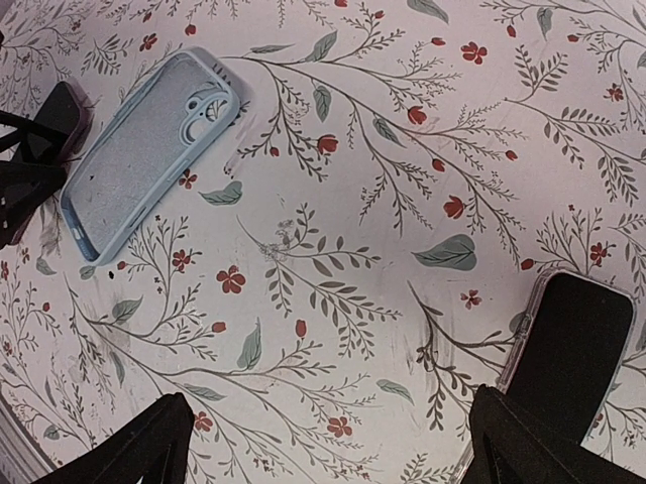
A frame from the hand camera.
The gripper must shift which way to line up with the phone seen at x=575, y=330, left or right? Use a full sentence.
Relative to the gripper, the phone seen at x=575, y=330 is on the right.

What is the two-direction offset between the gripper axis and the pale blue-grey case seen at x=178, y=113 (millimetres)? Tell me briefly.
Shift 95 millimetres to the left and 77 millimetres up.

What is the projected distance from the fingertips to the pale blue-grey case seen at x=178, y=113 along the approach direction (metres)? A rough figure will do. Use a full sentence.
The approach-axis offset between the TCP and the pale blue-grey case seen at x=178, y=113 is 0.15 metres.

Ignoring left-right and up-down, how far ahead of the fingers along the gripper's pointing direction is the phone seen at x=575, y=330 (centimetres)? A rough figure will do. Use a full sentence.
To be level with the phone seen at x=575, y=330, the gripper must still advance 5 centimetres.

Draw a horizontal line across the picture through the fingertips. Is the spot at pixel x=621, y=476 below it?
Yes.

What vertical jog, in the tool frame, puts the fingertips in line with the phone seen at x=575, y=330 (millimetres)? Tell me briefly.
Move the gripper 20 millimetres down.

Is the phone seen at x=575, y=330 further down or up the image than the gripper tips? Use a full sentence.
The phone seen at x=575, y=330 is further up in the image.

